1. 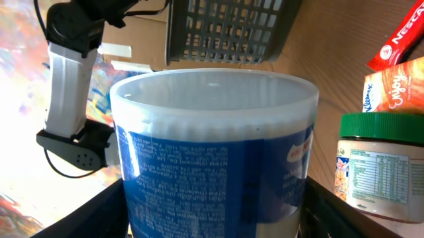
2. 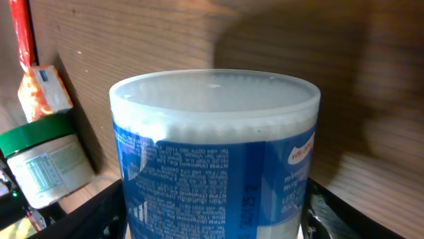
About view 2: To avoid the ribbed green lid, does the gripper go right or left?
right
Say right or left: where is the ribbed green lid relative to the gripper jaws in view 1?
right
